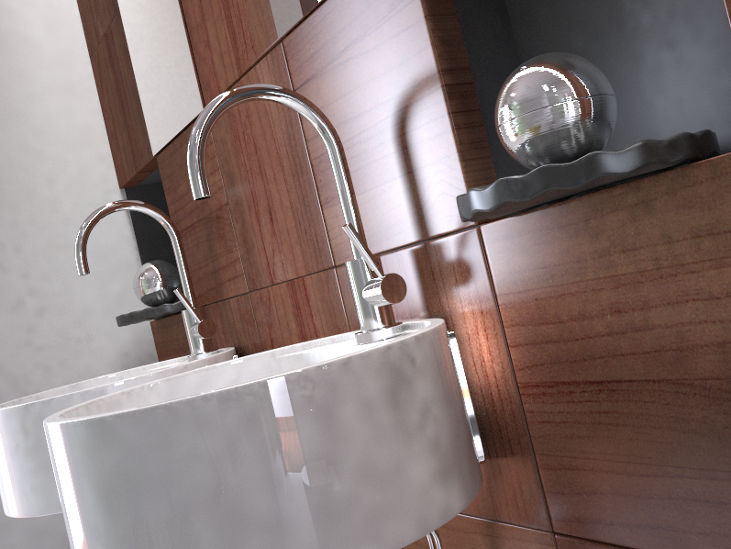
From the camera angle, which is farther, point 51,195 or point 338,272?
point 51,195

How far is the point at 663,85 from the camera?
2.43 feet

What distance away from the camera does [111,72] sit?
179 centimetres

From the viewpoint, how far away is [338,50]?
983 mm

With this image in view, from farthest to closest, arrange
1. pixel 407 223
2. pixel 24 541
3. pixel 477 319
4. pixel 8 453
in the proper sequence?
pixel 24 541 → pixel 8 453 → pixel 407 223 → pixel 477 319

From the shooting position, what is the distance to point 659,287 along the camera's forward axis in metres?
0.65

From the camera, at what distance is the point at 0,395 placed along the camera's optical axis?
5.71ft

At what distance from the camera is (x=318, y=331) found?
118 centimetres

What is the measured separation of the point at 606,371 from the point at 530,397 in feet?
0.37

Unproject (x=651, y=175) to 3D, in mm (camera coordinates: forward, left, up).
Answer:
(633, -225, 77)

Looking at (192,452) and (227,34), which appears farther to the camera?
(227,34)

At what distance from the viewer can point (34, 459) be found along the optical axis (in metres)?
1.21

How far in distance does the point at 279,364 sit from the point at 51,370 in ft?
3.10

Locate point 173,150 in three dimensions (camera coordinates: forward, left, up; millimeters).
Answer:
(1548, 365, 237)

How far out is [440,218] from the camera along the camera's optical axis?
88 centimetres

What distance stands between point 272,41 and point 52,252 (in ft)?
3.10

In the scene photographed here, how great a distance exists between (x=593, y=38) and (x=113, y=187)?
1.38 metres

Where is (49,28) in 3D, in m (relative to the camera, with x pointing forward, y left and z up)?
(1.88, 0.73, 0.57)

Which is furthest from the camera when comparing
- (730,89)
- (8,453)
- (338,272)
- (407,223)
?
(8,453)

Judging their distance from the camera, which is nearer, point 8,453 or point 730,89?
point 730,89

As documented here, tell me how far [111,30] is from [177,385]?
1.03 m

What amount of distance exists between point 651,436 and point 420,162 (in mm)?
374

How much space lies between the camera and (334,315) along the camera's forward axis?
44.4 inches
